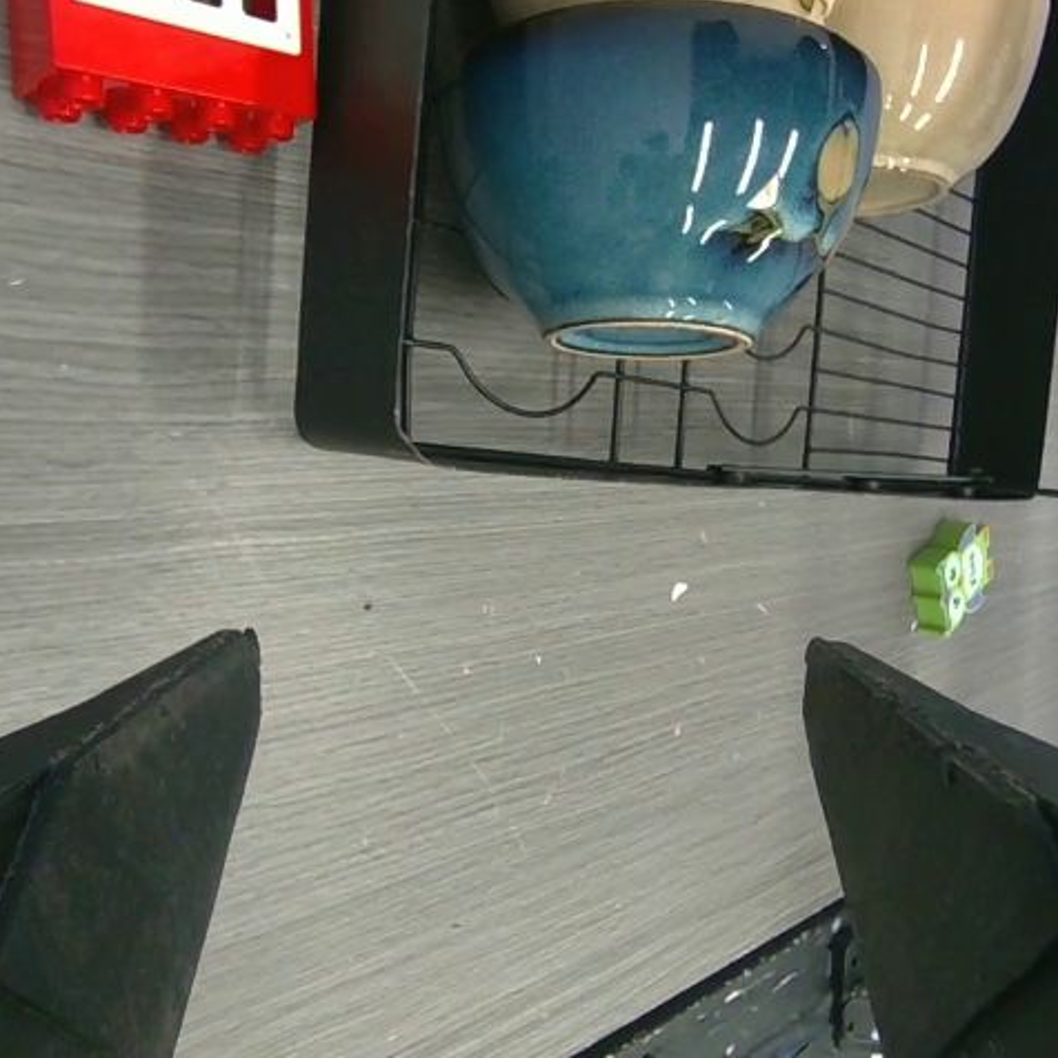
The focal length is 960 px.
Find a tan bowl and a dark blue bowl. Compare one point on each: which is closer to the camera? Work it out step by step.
Tan bowl: at (947, 41), depth: about 31.4 cm
Dark blue bowl: at (659, 123), depth: about 22.0 cm
Depths: 22.0 < 31.4
Answer: dark blue bowl
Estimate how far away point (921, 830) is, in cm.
10.1
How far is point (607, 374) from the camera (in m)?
0.363
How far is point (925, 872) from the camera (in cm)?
10.0
